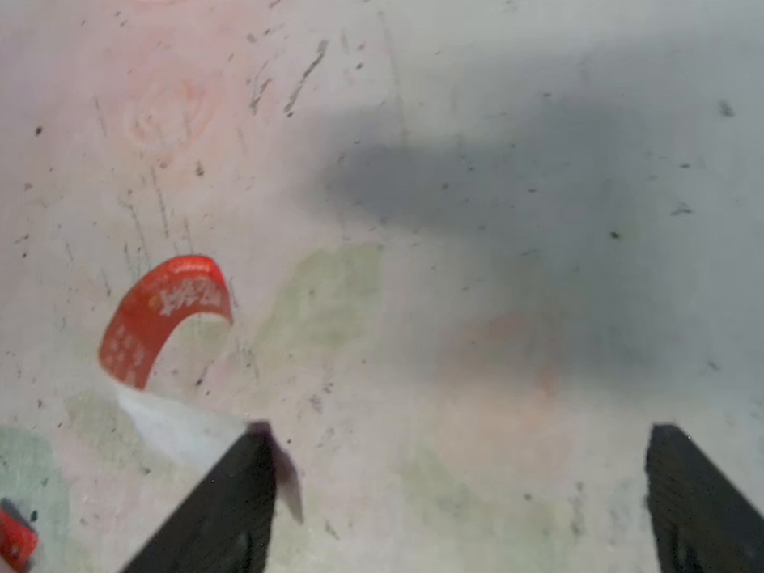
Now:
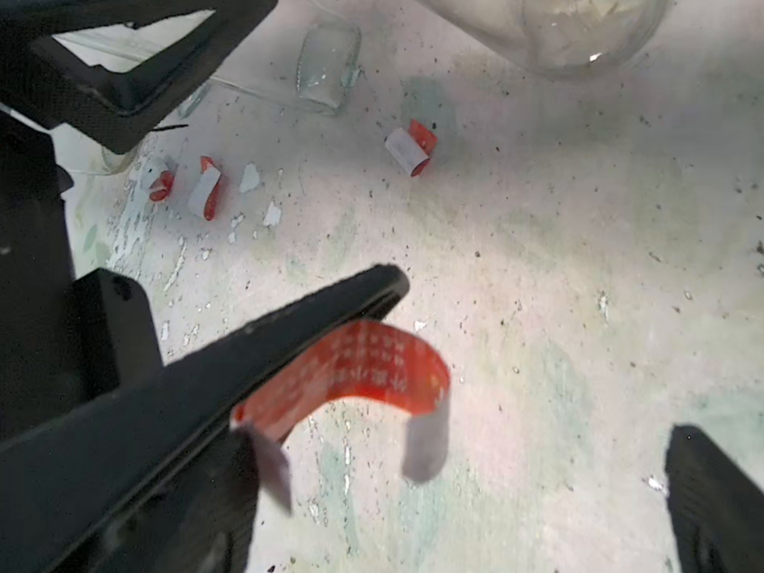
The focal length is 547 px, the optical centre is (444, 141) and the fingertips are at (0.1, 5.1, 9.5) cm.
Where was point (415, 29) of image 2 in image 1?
[8, 347]
